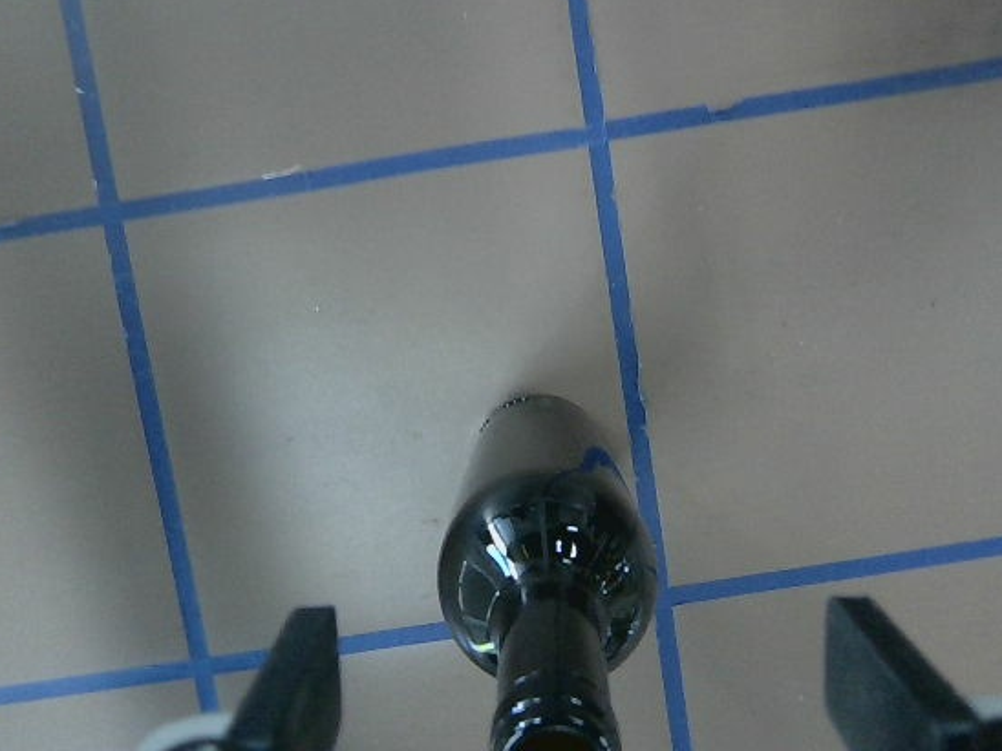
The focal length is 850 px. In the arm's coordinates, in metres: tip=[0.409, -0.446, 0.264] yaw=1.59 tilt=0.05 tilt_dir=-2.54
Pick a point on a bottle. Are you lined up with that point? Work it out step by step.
Bottle: pixel (547, 541)
Spot straight below the gripper: (563, 479)
Gap right in the picture ≈ -0.005 m
Gap up in the picture ≈ -0.015 m
Picture right, in the arm's axes = (cos(yaw), sin(yaw)) = (cos(1.59), sin(1.59)) = (-0.019, 1.000)
Picture up, in the arm's axes = (-sin(yaw), cos(yaw)) = (-1.000, -0.019)
Move = gap right * picture right + gap up * picture up = -0.005 * (-0.019, 1.000) + (-0.015) * (-1.000, -0.019) = (0.015, -0.005) m
Target = tip + move = (0.409, -0.446) + (0.015, -0.005) = (0.424, -0.451) m
Length of the move = sqrt(0.015^2 + (-0.005)^2) = 0.016 m
Lined up (within 0.02 m)? 0.016 < 0.02, so yes
